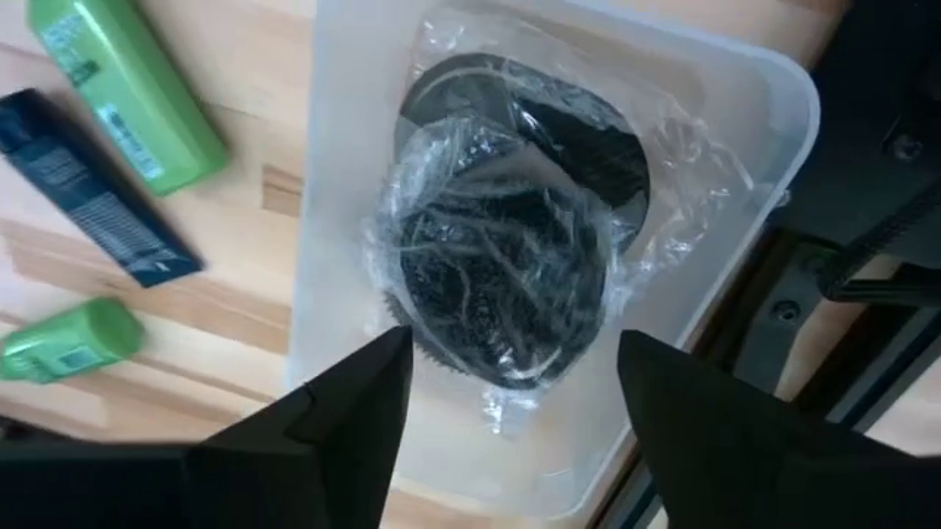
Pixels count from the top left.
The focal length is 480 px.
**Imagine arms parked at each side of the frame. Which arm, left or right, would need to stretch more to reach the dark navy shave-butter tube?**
right

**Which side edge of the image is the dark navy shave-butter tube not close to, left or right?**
right

